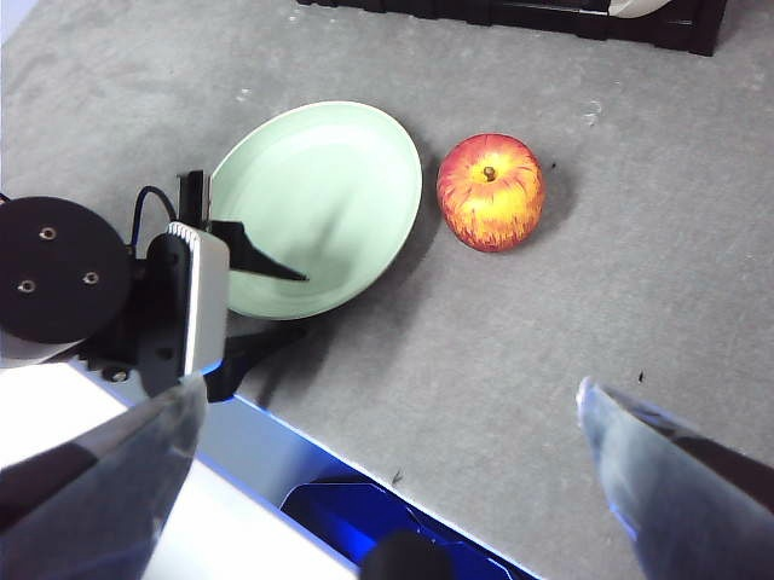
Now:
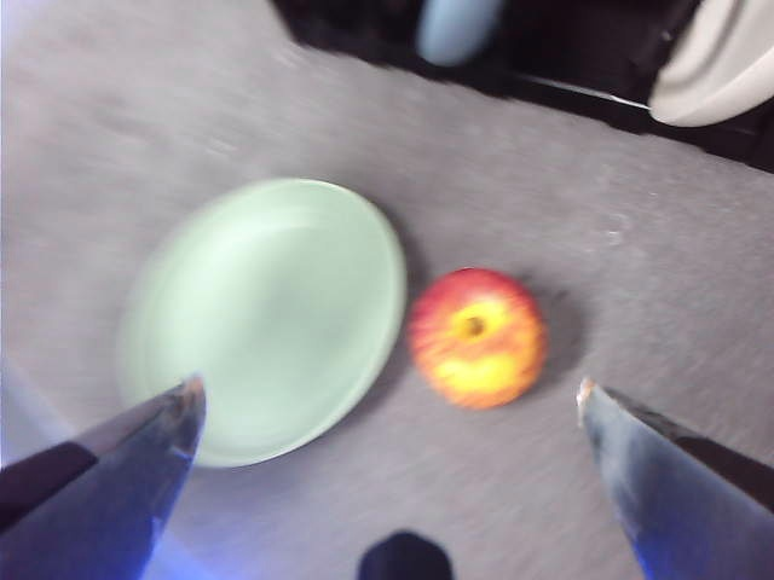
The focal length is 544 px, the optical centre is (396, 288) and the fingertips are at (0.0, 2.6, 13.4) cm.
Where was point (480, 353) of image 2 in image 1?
[494, 190]
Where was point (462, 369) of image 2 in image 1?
[480, 203]
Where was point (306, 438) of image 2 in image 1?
[353, 291]
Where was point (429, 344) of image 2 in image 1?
[454, 190]
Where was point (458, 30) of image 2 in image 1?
out of view
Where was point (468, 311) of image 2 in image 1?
[482, 162]
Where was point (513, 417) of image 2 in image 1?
[522, 258]
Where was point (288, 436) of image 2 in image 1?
[334, 293]
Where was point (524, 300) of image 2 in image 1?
[525, 150]
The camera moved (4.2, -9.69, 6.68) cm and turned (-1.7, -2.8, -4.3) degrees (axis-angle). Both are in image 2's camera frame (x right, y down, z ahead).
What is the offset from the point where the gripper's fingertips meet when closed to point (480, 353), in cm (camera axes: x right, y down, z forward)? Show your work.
In image 1: (494, 190)
Lens distortion: small
Corrected for the turn = (494, 190) rotated by (1.7, 2.8, 4.3) degrees = (530, 181)
Shift in y = 181 − 353 = -172 px
Pixels from centre = 181 − 288 = -107 px
Depth = (focal length × move down − pixels from centre × move ahead) ÷ shift = (544 × (-9.69) − (-107) × 6.68) ÷ (-172) = (-5271.36 − (-714.76)) ÷ (-172) = -4556.6 ÷ (-172) = 26.5 cm
Right of the camera = (x − centre x) × depth ÷ focal length = (480 − 396) × 26.5 ÷ 544 = 4.1 cm
Down from the camera = (y − centre y) × depth ÷ focal length = (353 − 288) × 26.5 ÷ 544 = 3.2 cm
Offset = (right, down, depth) − fingertips = (4.1, 3.2, 26.5) − (0.0, 2.6, 13.4) = (4.1, 0.6, 13.1) cm
Between the fingers? no
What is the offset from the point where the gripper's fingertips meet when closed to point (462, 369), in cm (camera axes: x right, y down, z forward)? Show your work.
In image 1: (480, 203)
Lens distortion: small
Corrected for the turn = (480, 203) rotated by (1.7, 2.8, 4.3) degrees = (515, 193)
Shift in y = 193 − 369 = -176 px
Pixels from centre = 193 − 288 = -95 px
Depth = (focal length × move down − pixels from centre × move ahead) ÷ shift = (544 × (-9.69) − (-95) × 6.68) ÷ (-176) = (-5271.36 − (-634.6)) ÷ (-176) = -4636.76 ÷ (-176) = 26.3 cm
Right of the camera = (x − centre x) × depth ÷ focal length = (462 − 396) × 26.3 ÷ 544 = 3.2 cm
Down from the camera = (y − centre y) × depth ÷ focal length = (369 − 288) × 26.3 ÷ 544 = 3.9 cm
Offset = (right, down, depth) − fingertips = (3.2, 3.9, 26.3) − (0.0, 2.6, 13.4) = (3.2, 1.3, 12.9) cm
Between the fingers? no
